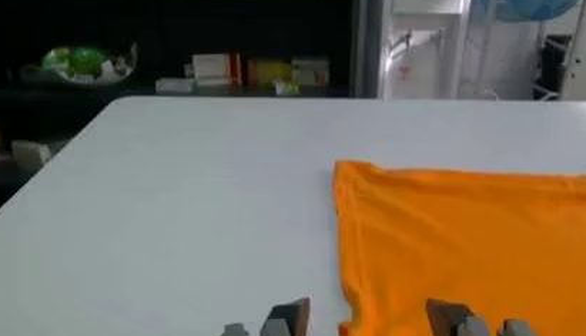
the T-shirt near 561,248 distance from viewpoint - 370 mm
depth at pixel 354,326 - 303 mm
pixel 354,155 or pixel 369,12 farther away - pixel 369,12
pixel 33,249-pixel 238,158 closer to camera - pixel 33,249
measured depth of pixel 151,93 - 1780 mm
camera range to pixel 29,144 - 1982 mm
